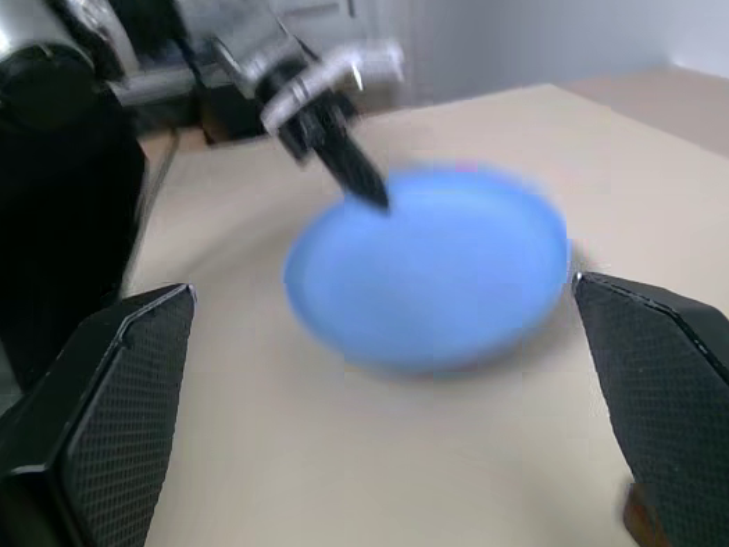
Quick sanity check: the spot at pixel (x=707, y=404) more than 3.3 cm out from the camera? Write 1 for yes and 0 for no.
1

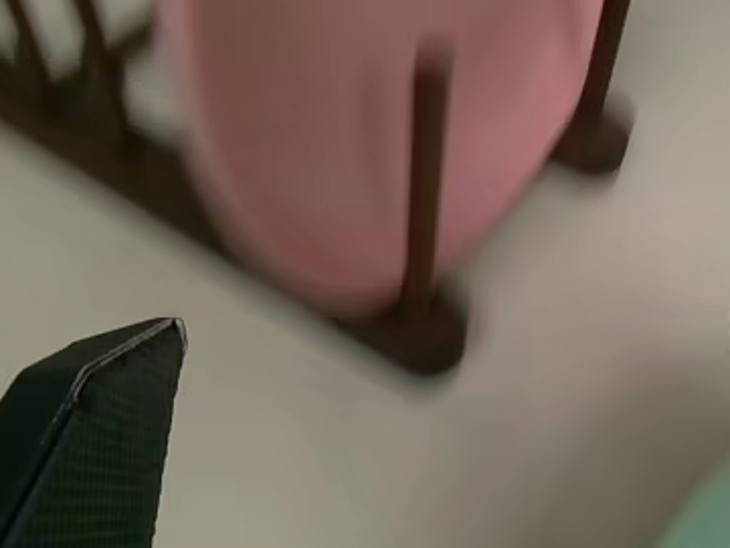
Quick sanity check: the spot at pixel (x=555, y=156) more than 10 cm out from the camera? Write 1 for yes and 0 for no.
1

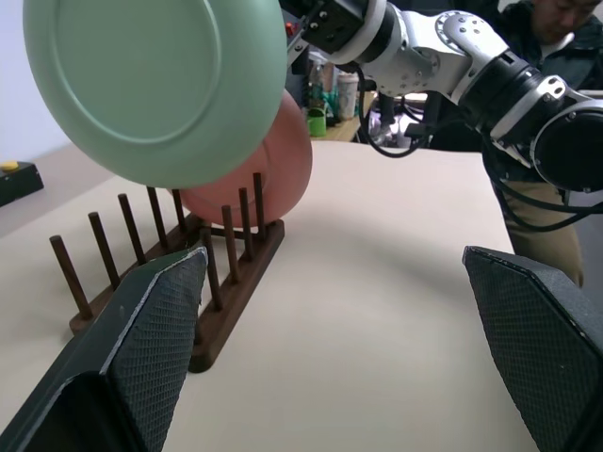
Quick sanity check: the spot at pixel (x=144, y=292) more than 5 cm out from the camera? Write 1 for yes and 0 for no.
1

